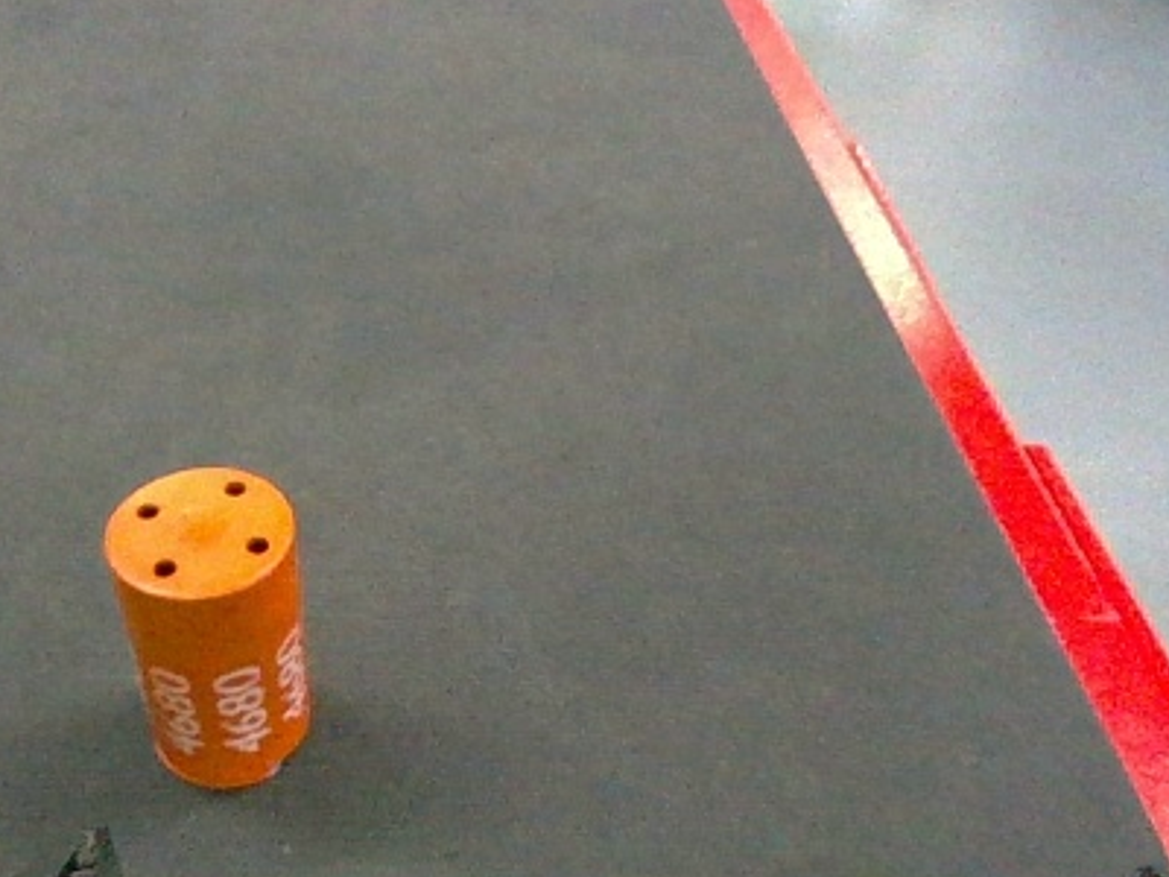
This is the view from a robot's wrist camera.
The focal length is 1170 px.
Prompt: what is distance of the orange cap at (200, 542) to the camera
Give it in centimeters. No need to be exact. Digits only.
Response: 28

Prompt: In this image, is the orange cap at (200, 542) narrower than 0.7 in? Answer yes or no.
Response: no

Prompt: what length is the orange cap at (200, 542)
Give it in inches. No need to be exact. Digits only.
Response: 3

